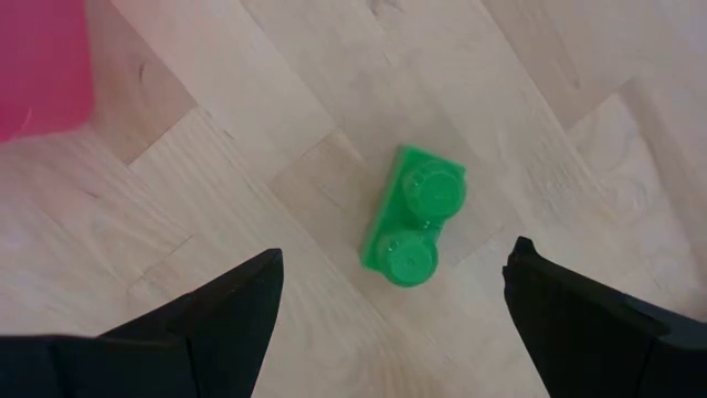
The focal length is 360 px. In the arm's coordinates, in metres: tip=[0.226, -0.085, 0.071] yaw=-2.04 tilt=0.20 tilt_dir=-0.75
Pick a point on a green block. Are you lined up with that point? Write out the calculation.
Green block: pixel (425, 189)
Spot straight below the gripper: (366, 210)
Error right in the picture ≈ 0.022 m
Error up in the picture ≈ 0.016 m
Picture right, in the arm's axes = (cos(yaw), sin(yaw)) = (cos(-2.04), sin(-2.04)) = (-0.452, -0.892)
Picture up, in the arm's axes = (-sin(yaw), cos(yaw)) = (0.892, -0.452)
Move = error right × picture right + error up × picture up = 0.022 × (-0.452, -0.892) + 0.016 × (0.892, -0.452) = (0.004, -0.027) m
Target = tip + move = (0.226, -0.085) + (0.004, -0.027) = (0.230, -0.112) m
Distance to move = √(0.004² + (-0.027)²) = 0.027 m
Lined up (within 0.02 m)? 0.027 ≥ 0.02, so no
